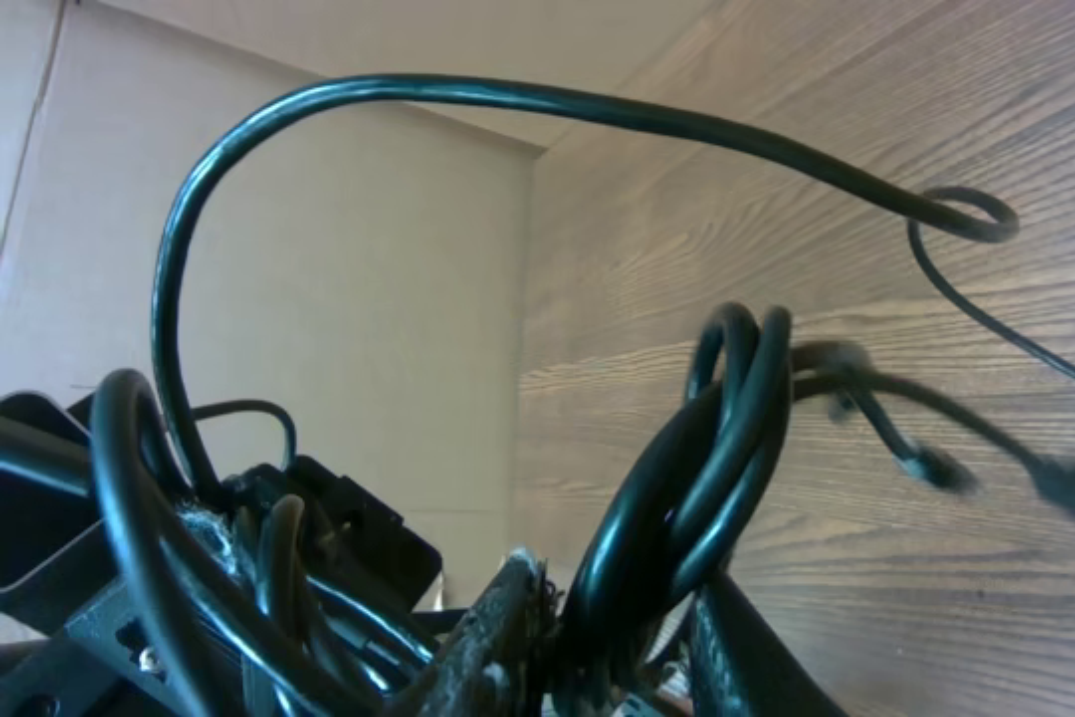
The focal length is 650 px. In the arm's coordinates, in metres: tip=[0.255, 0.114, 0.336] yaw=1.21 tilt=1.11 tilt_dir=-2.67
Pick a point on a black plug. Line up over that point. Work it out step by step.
Black plug: at (1072, 486)
Where the gripper would land: (629, 592)
Offset right in the image ≈ -0.087 m, ignoring height (the point only appears right of the landing spot because of the viewpoint)
Offset up in the image ≈ 0.021 m
Image right, in the arm's axes = (cos(yaw), sin(yaw)) = (cos(1.21), sin(1.21)) = (0.353, 0.936)
Image up, in the arm's axes = (-sin(yaw), cos(yaw)) = (-0.936, 0.353)
Move = offset right · image right + offset up · image up = -0.087 · (0.353, 0.936) + 0.021 · (-0.936, 0.353) = (-0.050, -0.074) m
Goal = tip + move = (0.255, 0.114) + (-0.050, -0.074) = (0.205, 0.040) m
Distance to move = √((-0.050)² + (-0.074)²) = 0.089 m
Lined up already (within 0.02 m)? 0.089 ≥ 0.02, so no
